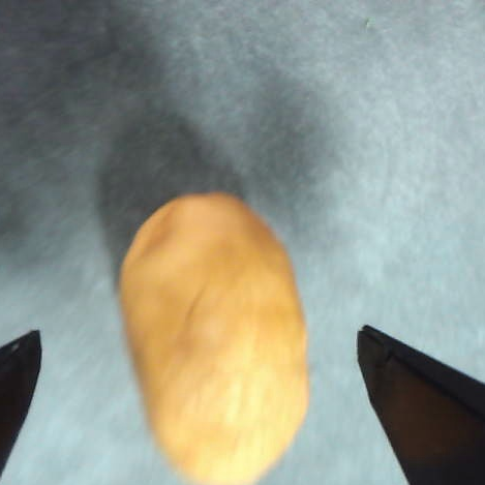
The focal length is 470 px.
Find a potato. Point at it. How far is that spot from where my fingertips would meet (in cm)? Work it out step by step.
Where the fingertips would meet: at (200, 343), depth ≈ 13.3 cm
Potato: at (214, 311), depth ≈ 12.7 cm
Forward = object depth − fingertip depth = 12.7 − 13.3 = -0.6 cm
Right of the fingertips ≈ 0.4 cm
Down from the fingertips ≈ -1.0 cm
Total distance = √(forward² + right² + down²) = √((-0.6)² + 0.4² + (-1.0)²) = 1.2 cm
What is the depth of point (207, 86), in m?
0.176
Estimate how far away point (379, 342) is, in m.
0.120
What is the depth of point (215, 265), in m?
0.129
